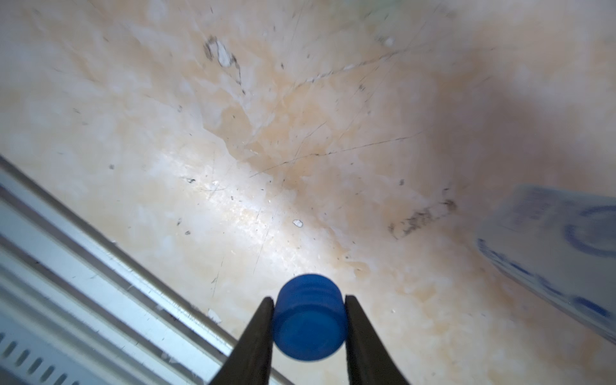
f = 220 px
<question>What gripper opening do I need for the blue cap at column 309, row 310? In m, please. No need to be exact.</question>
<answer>0.03 metres</answer>
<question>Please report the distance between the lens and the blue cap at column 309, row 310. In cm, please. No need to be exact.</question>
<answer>8 centimetres</answer>
